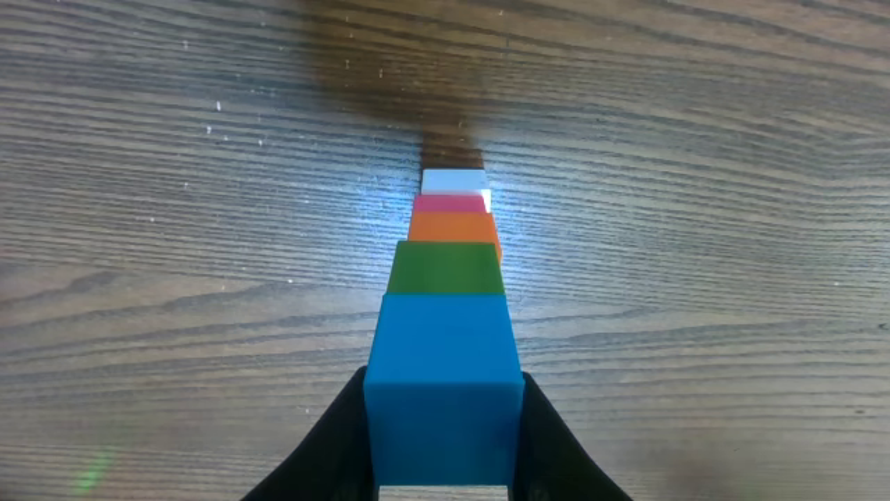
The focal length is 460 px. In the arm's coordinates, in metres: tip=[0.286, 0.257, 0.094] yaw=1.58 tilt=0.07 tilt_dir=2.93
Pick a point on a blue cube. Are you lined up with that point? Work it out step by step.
Blue cube: pixel (444, 376)
Where the gripper would land: (444, 395)
Offset right in the image ≈ -0.001 m
Offset up in the image ≈ 0.020 m
Image right, in the arm's axes = (cos(yaw), sin(yaw)) = (cos(1.58), sin(1.58)) = (-0.009, 1.000)
Image up, in the arm's axes = (-sin(yaw), cos(yaw)) = (-1.000, -0.009)
Move = offset right × image right + offset up × image up = -0.001 × (-0.009, 1.000) + 0.020 × (-1.000, -0.009) = (-0.020, -0.001) m
Target = tip + move = (0.286, 0.257) + (-0.020, -0.001) = (0.266, 0.256) m
Distance to move = √((-0.020)² + (-0.001)²) = 0.02002 m
Lined up (within 0.02 m)? 0.02002 ≥ 0.02, so no
